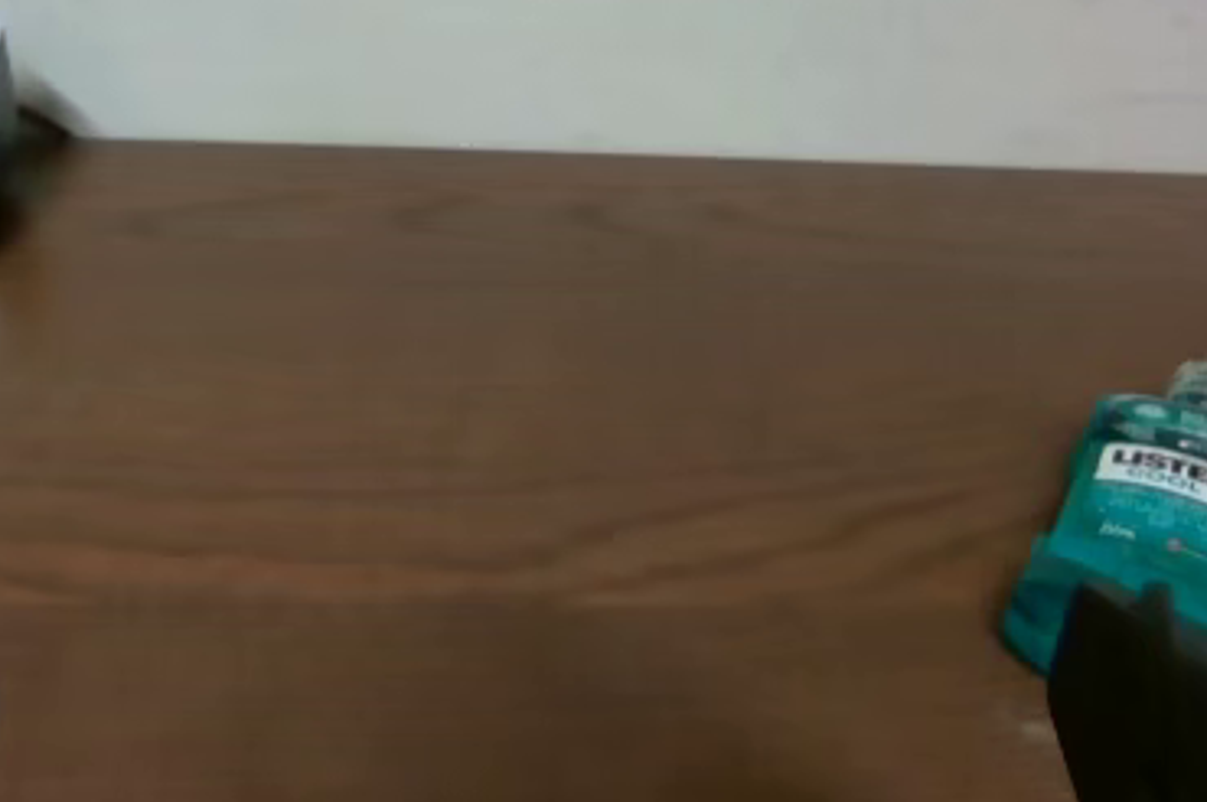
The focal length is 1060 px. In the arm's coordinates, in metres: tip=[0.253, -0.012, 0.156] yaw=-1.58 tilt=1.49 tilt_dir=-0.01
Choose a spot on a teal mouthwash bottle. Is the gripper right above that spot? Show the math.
Teal mouthwash bottle: pixel (1195, 506)
Where the gripper would land: below the picture
Gap right in the picture ≈ 0.220 m
Gap up in the picture ≈ 0.190 m
Picture right, in the arm's axes = (cos(yaw), sin(yaw)) = (cos(-1.58), sin(-1.58)) = (-0.009, -1.000)
Picture up, in the arm's axes = (-sin(yaw), cos(yaw)) = (1.000, -0.009)
Move = gap right × picture right + gap up × picture up = 0.220 × (-0.009, -1.000) + 0.190 × (1.000, -0.009) = (0.188, -0.222) m
New position = tip + move = (0.253, -0.012) + (0.188, -0.222) = (0.441, -0.234) m
Distance to move = √(0.188² + (-0.222)²) = 0.291 m
Lined up (within 0.02 m)? 0.291 ≥ 0.02, so no
